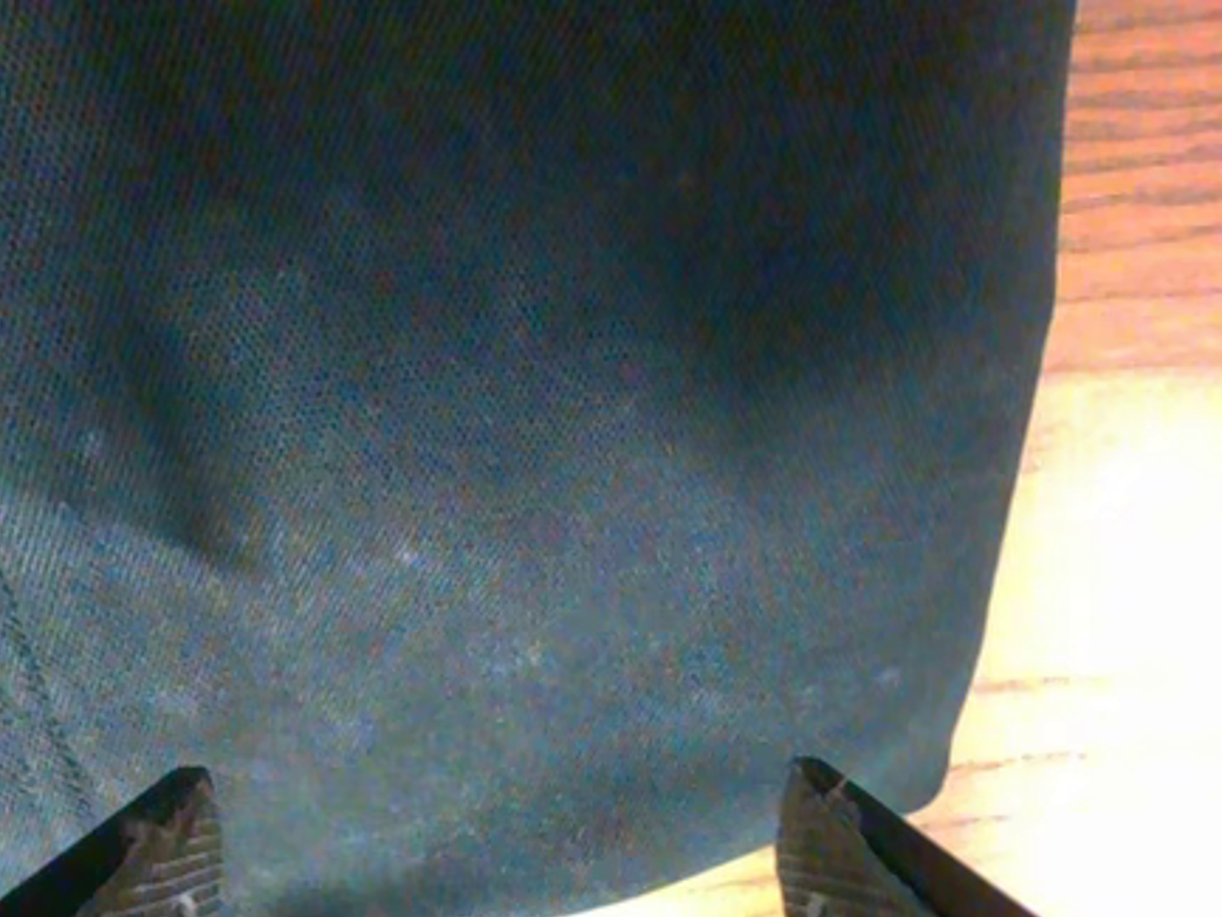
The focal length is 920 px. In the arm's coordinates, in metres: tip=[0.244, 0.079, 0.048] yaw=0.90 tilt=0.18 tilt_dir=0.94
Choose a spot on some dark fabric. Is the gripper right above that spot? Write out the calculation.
Dark fabric: pixel (444, 424)
Spot straight below the gripper: (434, 589)
Offset right in the picture ≈ 0.002 m
Offset up in the picture ≈ 0.027 m
Picture right, in the arm's axes = (cos(yaw), sin(yaw)) = (cos(0.90), sin(0.90)) = (0.622, 0.783)
Picture up, in the arm's axes = (-sin(yaw), cos(yaw)) = (-0.783, 0.622)
Move = offset right × picture right + offset up × picture up = 0.002 × (0.622, 0.783) + 0.027 × (-0.783, 0.622) = (-0.020, 0.018) m
Target = tip + move = (0.244, 0.079) + (-0.020, 0.018) = (0.224, 0.097) m
Distance to move = √((-0.020)² + 0.018²) = 0.027 m
Lined up (within 0.02 m)? 0.027 ≥ 0.02, so no
